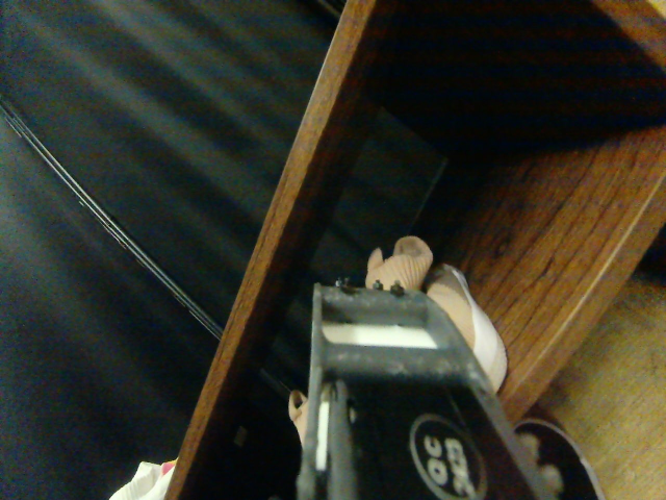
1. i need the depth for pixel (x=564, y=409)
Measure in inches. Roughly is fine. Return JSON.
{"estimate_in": 8}
